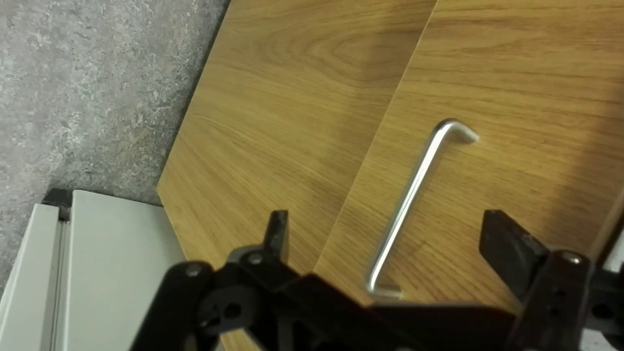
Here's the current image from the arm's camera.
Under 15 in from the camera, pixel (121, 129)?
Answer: No
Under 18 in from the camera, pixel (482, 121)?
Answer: Yes
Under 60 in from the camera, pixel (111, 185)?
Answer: Yes
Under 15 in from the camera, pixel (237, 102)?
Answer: No
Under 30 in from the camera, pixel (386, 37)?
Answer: Yes
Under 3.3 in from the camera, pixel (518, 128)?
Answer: No
